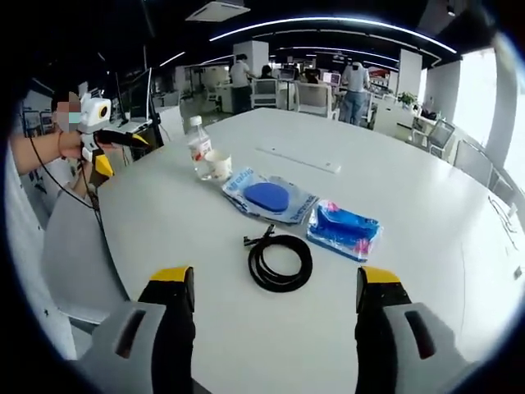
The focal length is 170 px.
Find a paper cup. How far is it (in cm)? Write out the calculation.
Location: (216, 166)
Opposite edges: (207, 165), (231, 165)
Span in pixels = 231 - 207 = 24 px
Actual span ~ 5.8 cm
Depth = focal length * actual span / span in pixels = 170 * 5.8 / 24 = 41.1 cm
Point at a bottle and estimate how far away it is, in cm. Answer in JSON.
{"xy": [199, 143], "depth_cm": 39.3}
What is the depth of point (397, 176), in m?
0.47
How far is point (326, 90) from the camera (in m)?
1.68
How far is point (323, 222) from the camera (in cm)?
31.7
